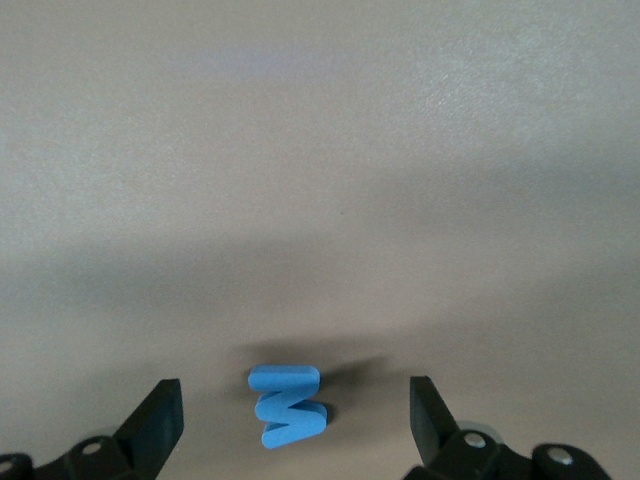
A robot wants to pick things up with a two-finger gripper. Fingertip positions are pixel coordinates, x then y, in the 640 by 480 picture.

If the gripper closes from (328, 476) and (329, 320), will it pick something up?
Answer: No

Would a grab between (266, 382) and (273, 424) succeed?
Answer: No

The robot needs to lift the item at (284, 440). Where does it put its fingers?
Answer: [[286, 322], [299, 477]]

